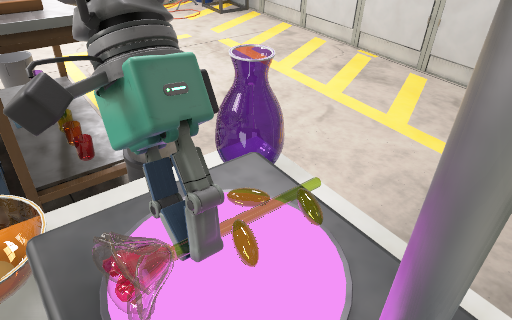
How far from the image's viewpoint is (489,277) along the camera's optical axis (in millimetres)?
1505

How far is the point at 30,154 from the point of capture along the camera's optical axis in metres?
1.747

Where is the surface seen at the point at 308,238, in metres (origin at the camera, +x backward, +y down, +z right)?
(-0.338, 0.070, 0.047)

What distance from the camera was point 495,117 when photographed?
0.096m

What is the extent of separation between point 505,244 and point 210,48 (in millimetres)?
2854

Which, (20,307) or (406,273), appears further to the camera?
(20,307)

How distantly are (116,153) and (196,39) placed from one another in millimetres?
2351

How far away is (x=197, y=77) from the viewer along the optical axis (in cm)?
26.5

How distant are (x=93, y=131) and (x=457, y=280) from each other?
79.57 inches

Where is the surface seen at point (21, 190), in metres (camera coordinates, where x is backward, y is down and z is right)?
(-1.839, 0.148, -1.136)

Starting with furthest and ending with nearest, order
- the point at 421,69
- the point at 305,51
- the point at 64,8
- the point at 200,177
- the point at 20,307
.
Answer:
1. the point at 305,51
2. the point at 421,69
3. the point at 64,8
4. the point at 20,307
5. the point at 200,177

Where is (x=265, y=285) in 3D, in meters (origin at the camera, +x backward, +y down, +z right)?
(-0.296, 0.098, 0.007)

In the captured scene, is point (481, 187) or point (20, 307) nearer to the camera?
point (481, 187)

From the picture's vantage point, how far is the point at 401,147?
2274mm

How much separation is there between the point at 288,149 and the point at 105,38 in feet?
6.529

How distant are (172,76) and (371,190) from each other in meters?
1.808

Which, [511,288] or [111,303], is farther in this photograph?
[511,288]

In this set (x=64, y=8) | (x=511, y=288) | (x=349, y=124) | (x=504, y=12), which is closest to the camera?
(x=504, y=12)

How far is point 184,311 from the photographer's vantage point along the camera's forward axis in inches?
10.84

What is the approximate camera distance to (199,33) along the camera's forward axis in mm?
3975

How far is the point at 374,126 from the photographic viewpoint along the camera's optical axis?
2.473 metres

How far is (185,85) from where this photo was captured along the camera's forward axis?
257 mm

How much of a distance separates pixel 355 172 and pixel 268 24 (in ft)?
9.274
